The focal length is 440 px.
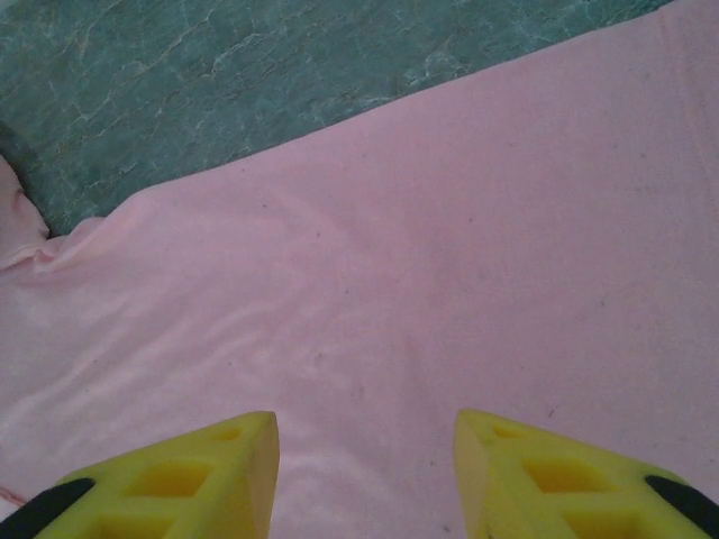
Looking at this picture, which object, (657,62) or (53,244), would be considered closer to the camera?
(657,62)

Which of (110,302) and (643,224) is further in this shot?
(110,302)

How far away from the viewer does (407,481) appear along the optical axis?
0.627 feet

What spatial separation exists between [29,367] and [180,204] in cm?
15.8

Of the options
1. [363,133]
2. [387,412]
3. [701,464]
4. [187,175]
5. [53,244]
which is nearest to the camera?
[701,464]

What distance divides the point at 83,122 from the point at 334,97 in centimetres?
20.3

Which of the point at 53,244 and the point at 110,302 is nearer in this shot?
the point at 110,302

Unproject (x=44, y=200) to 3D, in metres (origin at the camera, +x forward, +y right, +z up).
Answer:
(0.319, -0.235, 0.048)

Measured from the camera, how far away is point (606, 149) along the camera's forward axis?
0.606 ft

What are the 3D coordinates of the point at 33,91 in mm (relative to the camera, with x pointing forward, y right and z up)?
(346, -264, 139)

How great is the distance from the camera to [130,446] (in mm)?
250

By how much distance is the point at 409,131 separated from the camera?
0.721ft

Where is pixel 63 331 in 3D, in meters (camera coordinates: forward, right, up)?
(0.288, -0.199, -0.044)

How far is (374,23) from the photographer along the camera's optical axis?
0.238m

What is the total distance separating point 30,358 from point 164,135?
0.177m

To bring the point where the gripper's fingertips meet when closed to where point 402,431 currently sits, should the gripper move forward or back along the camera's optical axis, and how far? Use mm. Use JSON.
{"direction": "forward", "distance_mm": 102}

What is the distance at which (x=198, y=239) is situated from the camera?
10.17 inches

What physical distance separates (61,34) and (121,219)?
185mm

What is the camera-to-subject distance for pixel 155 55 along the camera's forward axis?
0.300 metres

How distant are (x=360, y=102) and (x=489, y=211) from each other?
0.092 meters

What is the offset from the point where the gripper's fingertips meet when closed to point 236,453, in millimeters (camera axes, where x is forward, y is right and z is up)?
(-22, -21, 5)

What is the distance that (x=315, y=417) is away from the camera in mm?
212

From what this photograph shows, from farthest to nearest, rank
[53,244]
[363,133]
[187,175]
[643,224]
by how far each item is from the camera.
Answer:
[53,244]
[187,175]
[363,133]
[643,224]

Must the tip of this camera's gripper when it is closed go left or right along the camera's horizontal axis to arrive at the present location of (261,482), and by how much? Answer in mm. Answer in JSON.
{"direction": "left", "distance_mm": 19}

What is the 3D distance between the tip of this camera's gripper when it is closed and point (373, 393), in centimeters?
11.3

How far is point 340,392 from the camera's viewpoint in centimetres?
21.0

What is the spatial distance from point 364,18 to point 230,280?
0.534ft
